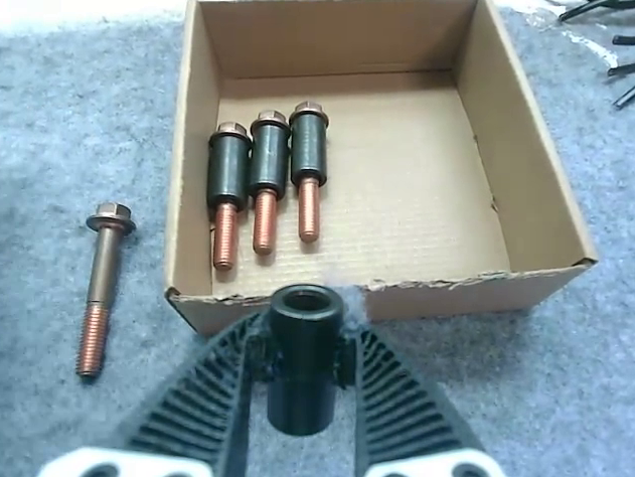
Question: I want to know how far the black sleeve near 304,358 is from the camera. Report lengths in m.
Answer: about 0.111 m

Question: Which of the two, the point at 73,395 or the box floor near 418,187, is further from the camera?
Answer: the box floor near 418,187

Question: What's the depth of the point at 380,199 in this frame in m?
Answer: about 0.229 m

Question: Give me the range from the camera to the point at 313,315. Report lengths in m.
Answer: about 0.108 m

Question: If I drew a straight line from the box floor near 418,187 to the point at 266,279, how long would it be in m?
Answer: about 0.091 m

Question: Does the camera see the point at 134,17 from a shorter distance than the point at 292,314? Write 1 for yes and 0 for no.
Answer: 0

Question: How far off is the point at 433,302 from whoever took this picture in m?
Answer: about 0.180 m

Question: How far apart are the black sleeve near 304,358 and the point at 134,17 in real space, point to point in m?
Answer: about 0.271 m

